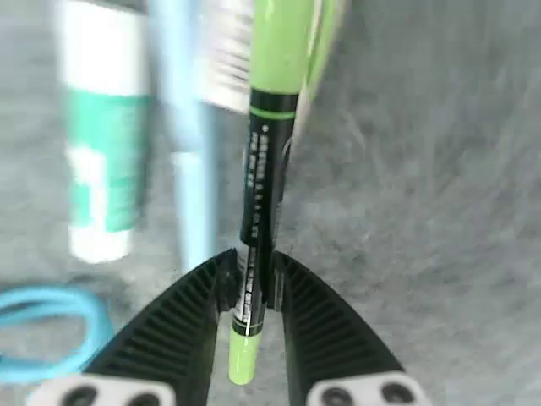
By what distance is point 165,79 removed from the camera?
119 mm

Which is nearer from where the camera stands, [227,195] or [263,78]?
[263,78]

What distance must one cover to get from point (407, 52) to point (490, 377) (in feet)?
0.483

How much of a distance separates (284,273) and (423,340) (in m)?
0.084

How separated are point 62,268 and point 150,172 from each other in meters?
0.061

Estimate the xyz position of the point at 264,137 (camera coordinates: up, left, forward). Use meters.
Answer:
(0.017, 0.004, 0.096)

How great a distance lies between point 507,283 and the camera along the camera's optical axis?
151 millimetres

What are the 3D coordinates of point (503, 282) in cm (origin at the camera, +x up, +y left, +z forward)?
(-3.1, -8.9, 15.1)

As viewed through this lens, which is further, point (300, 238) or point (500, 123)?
point (300, 238)

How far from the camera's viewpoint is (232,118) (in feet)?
0.422

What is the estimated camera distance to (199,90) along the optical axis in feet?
0.396

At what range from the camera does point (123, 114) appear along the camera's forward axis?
0.384 ft

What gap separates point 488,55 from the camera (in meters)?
0.116

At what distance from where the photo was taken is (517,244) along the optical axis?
0.143 m

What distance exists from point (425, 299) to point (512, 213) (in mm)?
47

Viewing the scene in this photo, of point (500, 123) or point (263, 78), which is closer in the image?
point (263, 78)

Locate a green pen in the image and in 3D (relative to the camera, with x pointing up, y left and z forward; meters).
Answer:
[272,126], at (0.019, 0.001, 0.094)

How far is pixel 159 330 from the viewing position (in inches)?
3.56
